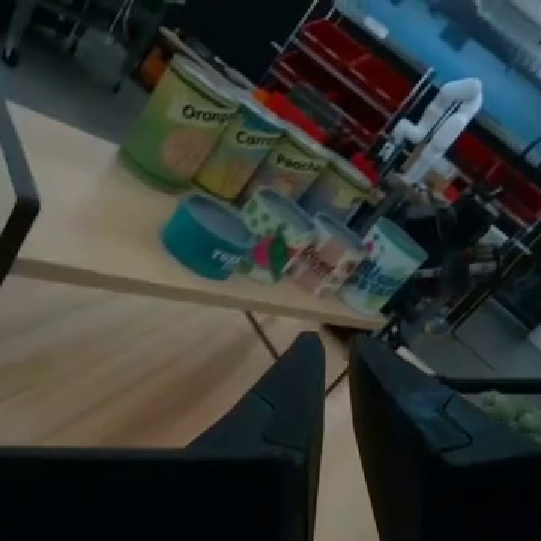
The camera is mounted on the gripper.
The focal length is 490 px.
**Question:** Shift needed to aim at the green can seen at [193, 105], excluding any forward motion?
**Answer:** left by 0.096 m; up by 0.050 m

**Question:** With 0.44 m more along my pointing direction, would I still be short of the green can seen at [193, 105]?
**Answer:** no

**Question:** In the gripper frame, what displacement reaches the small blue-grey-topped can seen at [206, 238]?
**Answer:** left by 0.075 m; down by 0.037 m; forward by 0.232 m

